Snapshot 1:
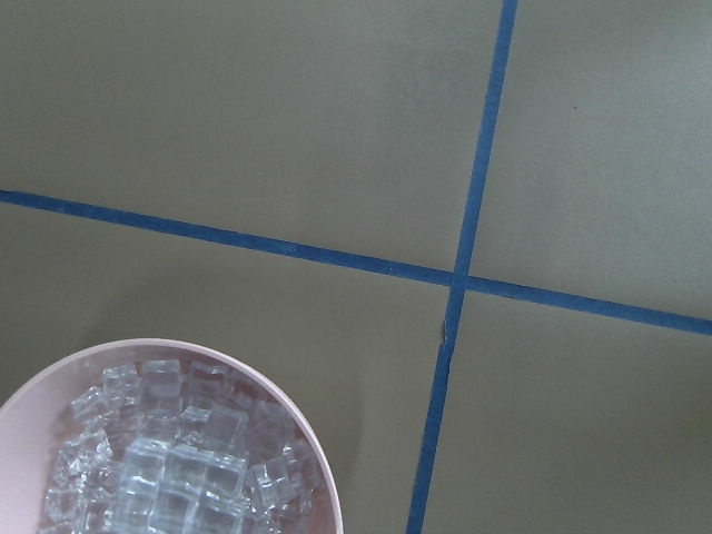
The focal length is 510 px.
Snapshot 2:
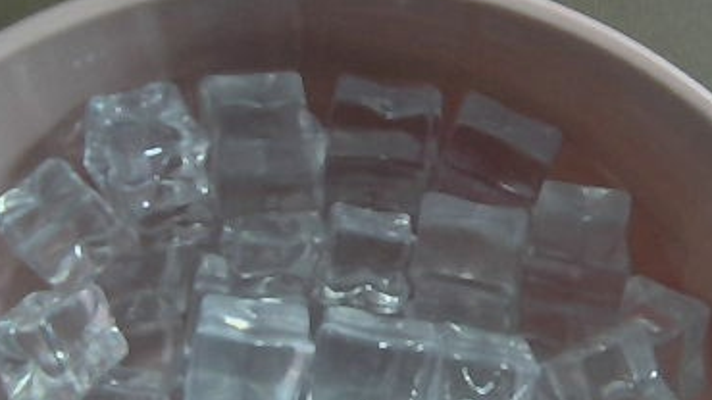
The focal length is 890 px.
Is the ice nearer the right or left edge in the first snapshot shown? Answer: left
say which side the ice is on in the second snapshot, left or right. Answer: left
